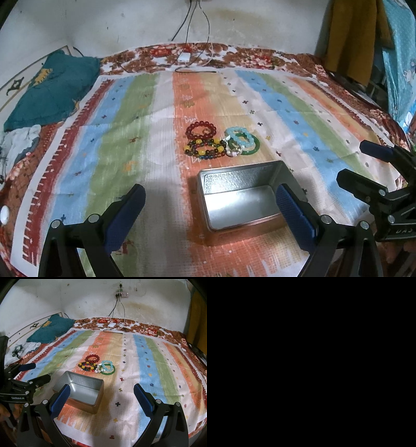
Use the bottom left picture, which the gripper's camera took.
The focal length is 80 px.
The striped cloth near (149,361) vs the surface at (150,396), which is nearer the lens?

The surface at (150,396).

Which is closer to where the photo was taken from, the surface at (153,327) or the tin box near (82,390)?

The tin box near (82,390).

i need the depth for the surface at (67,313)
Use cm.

About 106.9 cm.

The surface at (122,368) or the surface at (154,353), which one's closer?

The surface at (122,368).

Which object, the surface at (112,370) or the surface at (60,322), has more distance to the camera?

The surface at (60,322).

